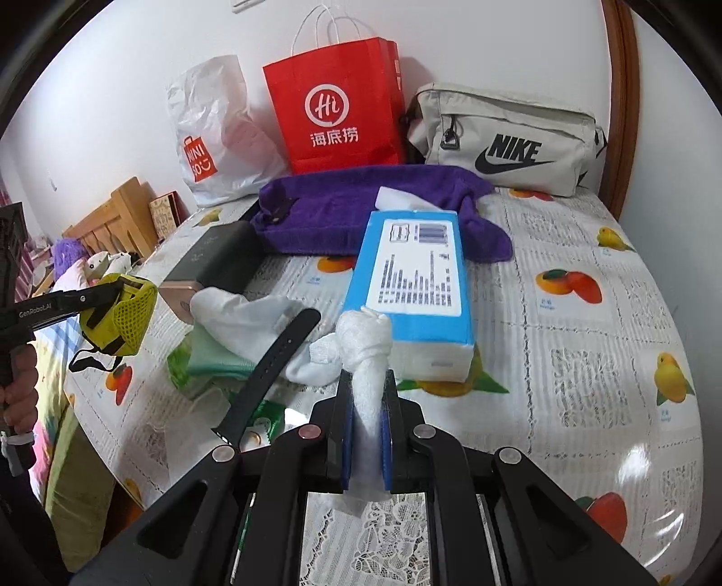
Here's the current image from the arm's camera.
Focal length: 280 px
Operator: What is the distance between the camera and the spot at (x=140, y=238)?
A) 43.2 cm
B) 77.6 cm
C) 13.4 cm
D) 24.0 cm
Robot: B
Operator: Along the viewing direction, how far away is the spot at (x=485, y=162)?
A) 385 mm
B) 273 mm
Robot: A
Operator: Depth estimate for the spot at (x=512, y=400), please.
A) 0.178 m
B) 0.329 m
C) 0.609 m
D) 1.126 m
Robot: A
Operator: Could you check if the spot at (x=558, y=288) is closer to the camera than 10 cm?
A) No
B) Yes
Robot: A
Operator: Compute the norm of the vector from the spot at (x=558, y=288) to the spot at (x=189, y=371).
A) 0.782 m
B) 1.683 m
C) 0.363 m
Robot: C
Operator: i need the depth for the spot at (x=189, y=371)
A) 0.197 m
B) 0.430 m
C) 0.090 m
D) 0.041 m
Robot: A
